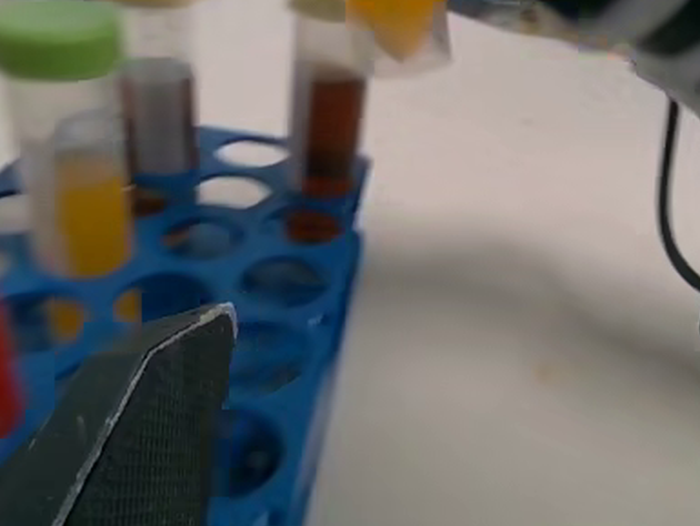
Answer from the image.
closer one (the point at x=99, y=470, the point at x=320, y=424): point at x=99, y=470
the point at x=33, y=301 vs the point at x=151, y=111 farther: point at x=151, y=111
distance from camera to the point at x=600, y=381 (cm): 26
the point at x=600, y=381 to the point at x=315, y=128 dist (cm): 14
